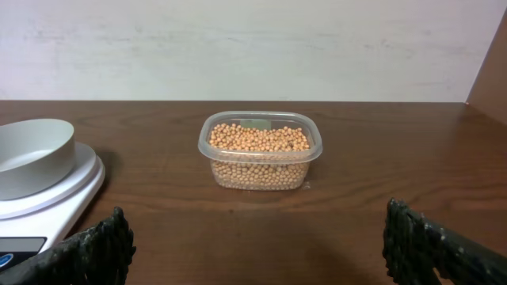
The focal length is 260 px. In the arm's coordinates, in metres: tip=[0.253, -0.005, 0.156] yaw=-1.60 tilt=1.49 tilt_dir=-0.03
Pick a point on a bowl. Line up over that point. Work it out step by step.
Bowl: pixel (32, 167)
Where the gripper would land: below the picture
Error right in the picture ≈ -0.229 m
Error up in the picture ≈ 0.151 m
Picture right, in the arm's axes = (cos(yaw), sin(yaw)) = (cos(-1.60), sin(-1.60)) = (-0.029, -1.000)
Picture up, in the arm's axes = (-sin(yaw), cos(yaw)) = (1.000, -0.029)
Move = error right × picture right + error up × picture up = -0.229 × (-0.029, -1.000) + 0.151 × (1.000, -0.029) = (0.158, 0.225) m
Target = tip + move = (0.253, -0.005) + (0.158, 0.225) = (0.411, 0.220) m
Distance to move = √(0.158² + 0.225²) = 0.275 m
Already lined up (within 0.02 m)? 0.275 ≥ 0.02, so no
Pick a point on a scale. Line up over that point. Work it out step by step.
Scale: pixel (40, 216)
Where the gripper would land: below the picture
Error right in the picture ≈ -0.233 m
Error up in the picture ≈ 0.137 m
Picture right, in the arm's axes = (cos(yaw), sin(yaw)) = (cos(-1.60), sin(-1.60)) = (-0.029, -1.000)
Picture up, in the arm's axes = (-sin(yaw), cos(yaw)) = (1.000, -0.029)
Move = error right × picture right + error up × picture up = -0.233 × (-0.029, -1.000) + 0.137 × (1.000, -0.029) = (0.144, 0.229) m
Target = tip + move = (0.253, -0.005) + (0.144, 0.229) = (0.397, 0.224) m
Distance to move = √(0.144² + 0.229²) = 0.271 m
Already lined up (within 0.02 m)? 0.271 ≥ 0.02, so no
